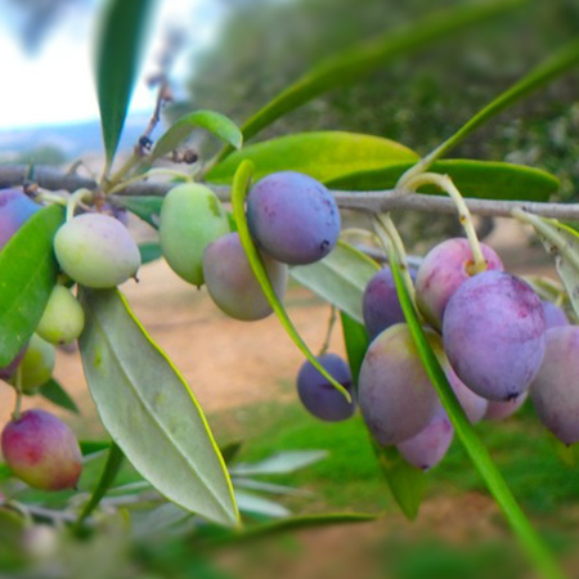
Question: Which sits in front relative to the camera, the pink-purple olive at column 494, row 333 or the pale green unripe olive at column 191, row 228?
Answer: the pink-purple olive

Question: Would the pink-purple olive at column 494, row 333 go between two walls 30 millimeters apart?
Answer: yes

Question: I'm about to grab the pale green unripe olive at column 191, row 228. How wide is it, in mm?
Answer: 13 millimeters

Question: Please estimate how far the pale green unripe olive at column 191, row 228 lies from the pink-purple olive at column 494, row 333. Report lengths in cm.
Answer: 5.9 centimeters

